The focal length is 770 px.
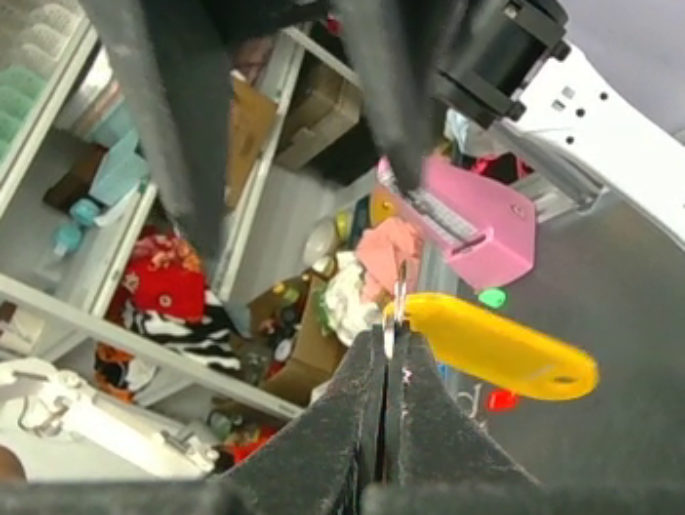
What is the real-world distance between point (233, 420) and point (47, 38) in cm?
123.8

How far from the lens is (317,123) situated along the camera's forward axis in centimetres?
290.9

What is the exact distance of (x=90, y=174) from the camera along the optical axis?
2339 millimetres

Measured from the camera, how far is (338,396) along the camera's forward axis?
0.106 metres

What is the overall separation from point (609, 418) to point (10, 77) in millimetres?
1935

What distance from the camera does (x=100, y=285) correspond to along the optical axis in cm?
201.1

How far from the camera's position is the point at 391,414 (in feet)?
0.329

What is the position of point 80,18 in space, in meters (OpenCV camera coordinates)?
(-0.774, -0.713, 2.357)

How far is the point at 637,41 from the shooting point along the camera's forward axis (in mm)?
715

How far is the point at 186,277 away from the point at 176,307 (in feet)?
0.266

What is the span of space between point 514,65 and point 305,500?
0.436 meters

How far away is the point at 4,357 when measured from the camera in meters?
2.139

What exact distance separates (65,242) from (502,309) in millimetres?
1743

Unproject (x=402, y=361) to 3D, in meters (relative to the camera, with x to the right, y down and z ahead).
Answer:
(0.010, 0.016, 0.121)

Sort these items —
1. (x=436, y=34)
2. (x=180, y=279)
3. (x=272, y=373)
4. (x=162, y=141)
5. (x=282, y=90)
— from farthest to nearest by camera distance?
(x=282, y=90), (x=272, y=373), (x=180, y=279), (x=436, y=34), (x=162, y=141)

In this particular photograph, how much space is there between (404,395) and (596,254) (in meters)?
0.754

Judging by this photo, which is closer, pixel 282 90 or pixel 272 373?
pixel 272 373

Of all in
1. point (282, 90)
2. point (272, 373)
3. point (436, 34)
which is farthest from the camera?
point (282, 90)

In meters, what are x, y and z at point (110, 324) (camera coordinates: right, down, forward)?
(-0.574, 0.168, 1.987)

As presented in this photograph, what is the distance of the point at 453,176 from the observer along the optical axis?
2.855ft

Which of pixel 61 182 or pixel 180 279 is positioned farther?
pixel 61 182

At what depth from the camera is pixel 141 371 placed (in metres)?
2.229

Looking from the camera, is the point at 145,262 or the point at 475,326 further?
the point at 145,262
